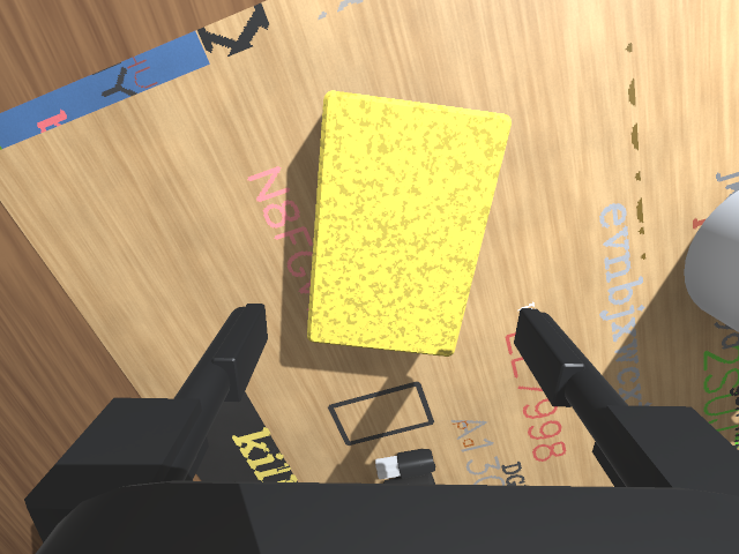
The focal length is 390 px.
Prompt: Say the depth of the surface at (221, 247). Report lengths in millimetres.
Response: 211

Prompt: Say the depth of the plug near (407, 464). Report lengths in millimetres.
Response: 257

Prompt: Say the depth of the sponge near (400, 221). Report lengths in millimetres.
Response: 168

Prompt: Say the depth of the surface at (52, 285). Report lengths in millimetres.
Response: 222

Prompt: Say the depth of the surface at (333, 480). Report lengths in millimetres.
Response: 280

